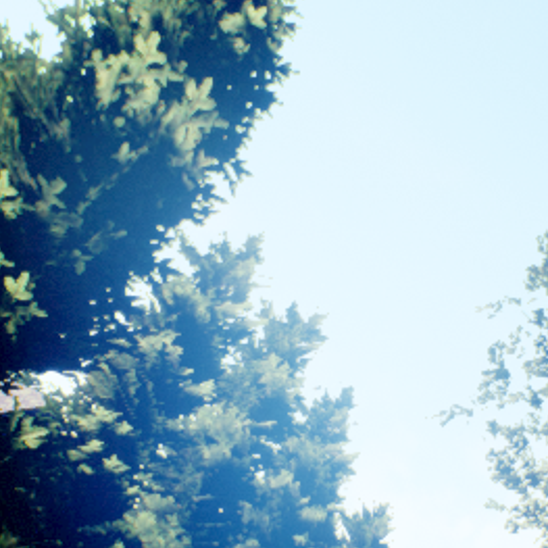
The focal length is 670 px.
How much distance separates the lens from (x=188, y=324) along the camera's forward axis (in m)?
15.8

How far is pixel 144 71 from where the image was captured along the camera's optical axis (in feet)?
38.7

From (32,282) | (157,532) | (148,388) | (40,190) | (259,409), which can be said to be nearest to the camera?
(32,282)

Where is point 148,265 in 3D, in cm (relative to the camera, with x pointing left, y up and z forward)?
(192, 7, 1121)

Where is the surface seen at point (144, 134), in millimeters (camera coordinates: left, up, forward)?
(2012, 2195, 11756)

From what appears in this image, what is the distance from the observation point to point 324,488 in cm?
2287

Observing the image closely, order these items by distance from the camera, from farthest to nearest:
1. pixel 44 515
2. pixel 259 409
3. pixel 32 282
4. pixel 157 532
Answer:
1. pixel 259 409
2. pixel 157 532
3. pixel 44 515
4. pixel 32 282

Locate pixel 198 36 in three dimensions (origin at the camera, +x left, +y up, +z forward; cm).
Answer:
(118, 400, 1246)

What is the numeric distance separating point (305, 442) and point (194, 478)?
268 inches

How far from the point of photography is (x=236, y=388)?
19.8 m

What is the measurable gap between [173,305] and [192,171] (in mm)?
5823

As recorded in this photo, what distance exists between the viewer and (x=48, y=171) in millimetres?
10502

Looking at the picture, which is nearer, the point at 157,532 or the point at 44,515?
the point at 44,515

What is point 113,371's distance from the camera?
15.0 metres

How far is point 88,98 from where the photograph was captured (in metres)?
11.1

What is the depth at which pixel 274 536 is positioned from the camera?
2212 centimetres

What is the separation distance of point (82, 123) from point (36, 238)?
2.08 metres

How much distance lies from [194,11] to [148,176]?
372 cm

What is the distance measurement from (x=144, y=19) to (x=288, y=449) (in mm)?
16014

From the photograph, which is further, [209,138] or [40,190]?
[209,138]

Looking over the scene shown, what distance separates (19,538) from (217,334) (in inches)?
217

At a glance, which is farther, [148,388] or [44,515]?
[148,388]

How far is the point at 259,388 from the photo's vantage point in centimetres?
2021
